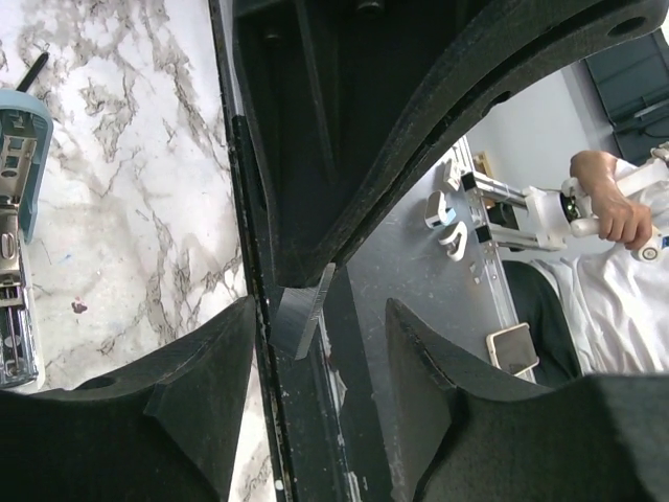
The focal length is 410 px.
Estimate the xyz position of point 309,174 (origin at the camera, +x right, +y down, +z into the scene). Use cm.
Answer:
(-0.8, -2.3, 11.8)

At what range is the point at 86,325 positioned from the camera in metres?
0.284

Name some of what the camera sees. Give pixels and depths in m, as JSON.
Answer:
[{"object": "pale teal bar", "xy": [41, 155], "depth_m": 0.211}]

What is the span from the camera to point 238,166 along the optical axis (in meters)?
0.426

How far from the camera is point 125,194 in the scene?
332 millimetres

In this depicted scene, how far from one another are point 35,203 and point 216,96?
24.5 centimetres

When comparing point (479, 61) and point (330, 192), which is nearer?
point (479, 61)

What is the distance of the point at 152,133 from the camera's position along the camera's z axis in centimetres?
36.5

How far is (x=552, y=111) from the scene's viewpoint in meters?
1.929

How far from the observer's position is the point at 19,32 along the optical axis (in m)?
0.311

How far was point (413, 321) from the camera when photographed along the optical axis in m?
0.119

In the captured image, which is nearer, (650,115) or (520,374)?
(520,374)

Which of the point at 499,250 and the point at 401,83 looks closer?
the point at 401,83

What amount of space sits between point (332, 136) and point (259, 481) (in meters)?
0.324

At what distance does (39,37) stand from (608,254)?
1154 millimetres

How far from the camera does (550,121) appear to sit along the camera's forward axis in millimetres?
1938

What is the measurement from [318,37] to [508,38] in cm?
4.7

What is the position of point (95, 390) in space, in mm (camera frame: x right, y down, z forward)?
(-41, 23, 68)
